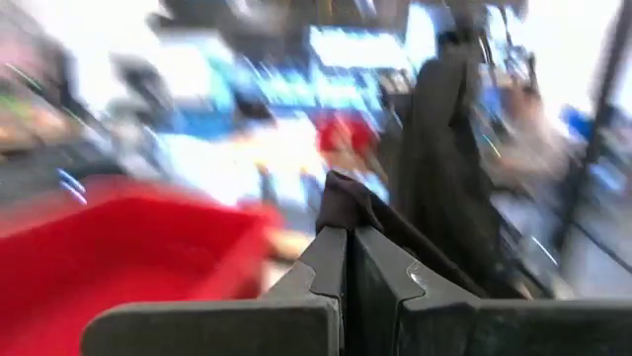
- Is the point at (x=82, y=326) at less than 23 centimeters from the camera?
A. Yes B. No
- B. No
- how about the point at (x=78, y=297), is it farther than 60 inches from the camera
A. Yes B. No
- B. No
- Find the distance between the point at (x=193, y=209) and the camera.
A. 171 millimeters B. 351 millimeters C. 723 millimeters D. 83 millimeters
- C. 723 millimeters
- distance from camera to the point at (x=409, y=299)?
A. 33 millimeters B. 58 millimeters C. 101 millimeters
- B. 58 millimeters
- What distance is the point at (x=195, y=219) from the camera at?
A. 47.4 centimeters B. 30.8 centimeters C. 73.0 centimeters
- C. 73.0 centimeters
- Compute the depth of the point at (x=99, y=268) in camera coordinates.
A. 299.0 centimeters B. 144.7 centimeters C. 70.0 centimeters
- C. 70.0 centimeters
